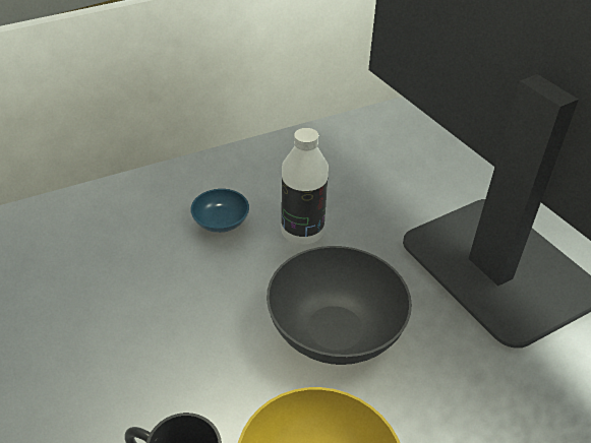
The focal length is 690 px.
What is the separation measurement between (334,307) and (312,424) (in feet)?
0.576

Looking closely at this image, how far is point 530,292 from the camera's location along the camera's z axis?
2.901 feet

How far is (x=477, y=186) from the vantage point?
1.045 metres

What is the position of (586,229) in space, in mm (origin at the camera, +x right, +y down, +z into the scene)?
(312, 8, 768)

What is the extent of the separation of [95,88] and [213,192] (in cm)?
34.7

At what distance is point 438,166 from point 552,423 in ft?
1.445

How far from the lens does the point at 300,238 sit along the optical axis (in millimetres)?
941

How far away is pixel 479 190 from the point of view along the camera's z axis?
1.038 meters

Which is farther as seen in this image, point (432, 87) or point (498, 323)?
point (432, 87)

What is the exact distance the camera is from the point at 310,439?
727 millimetres

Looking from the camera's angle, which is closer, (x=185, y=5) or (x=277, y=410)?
(x=277, y=410)

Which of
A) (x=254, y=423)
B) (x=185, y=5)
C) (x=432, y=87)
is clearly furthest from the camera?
(x=185, y=5)

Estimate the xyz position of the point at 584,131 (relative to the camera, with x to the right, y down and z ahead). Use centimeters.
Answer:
(29.1, -9.1, 72.4)

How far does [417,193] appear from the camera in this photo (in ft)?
3.382

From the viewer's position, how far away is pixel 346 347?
0.821m

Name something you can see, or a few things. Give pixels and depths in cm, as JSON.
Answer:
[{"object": "bottle", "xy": [304, 189], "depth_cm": 88.0}, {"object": "bowl", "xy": [339, 304], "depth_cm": 86.8}, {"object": "monitor", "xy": [562, 133], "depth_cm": 73.8}]

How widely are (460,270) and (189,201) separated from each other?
39.3 centimetres

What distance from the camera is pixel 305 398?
72.1 cm
